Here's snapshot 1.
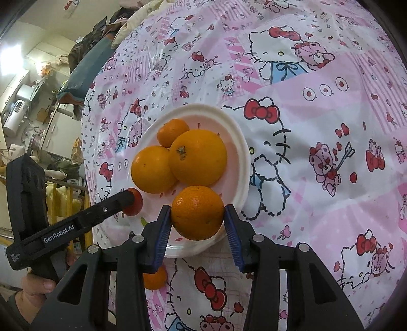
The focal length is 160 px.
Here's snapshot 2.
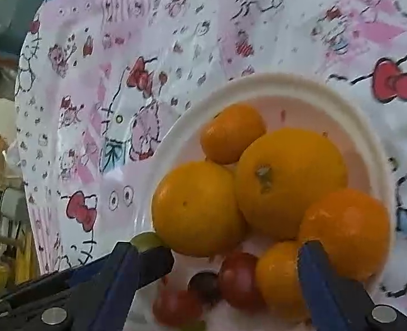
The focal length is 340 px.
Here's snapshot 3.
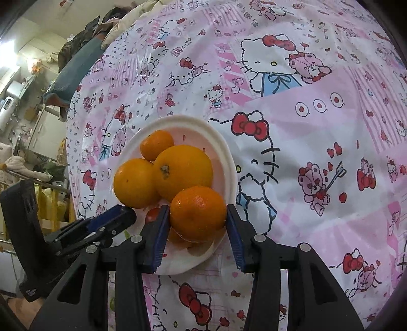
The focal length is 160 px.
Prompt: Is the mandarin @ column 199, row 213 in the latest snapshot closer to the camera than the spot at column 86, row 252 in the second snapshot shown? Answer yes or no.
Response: Yes

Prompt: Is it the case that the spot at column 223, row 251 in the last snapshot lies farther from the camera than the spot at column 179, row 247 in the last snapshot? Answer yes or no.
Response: No

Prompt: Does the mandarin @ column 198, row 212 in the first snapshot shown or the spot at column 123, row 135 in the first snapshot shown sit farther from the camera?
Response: The spot at column 123, row 135 in the first snapshot shown

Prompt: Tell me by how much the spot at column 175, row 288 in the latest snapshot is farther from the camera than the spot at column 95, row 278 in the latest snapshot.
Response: 0.105 meters

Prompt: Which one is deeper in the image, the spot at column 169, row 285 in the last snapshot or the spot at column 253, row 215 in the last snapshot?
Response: The spot at column 169, row 285 in the last snapshot

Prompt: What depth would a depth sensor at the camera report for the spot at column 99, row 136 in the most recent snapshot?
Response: 0.312 meters

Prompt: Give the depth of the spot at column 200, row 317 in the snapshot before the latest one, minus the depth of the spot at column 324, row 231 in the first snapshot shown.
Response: 0.123 meters

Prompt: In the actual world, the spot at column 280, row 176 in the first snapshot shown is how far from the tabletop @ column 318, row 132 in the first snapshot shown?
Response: 0.057 meters

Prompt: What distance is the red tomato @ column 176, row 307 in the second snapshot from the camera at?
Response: 0.211 meters

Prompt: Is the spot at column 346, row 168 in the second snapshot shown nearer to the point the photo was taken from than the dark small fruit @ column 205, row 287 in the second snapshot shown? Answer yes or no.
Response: Yes

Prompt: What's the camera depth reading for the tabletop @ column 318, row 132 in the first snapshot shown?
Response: 0.110 meters

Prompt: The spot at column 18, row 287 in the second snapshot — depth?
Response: 0.198 meters

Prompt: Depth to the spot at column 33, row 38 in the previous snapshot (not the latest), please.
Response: 0.468 meters

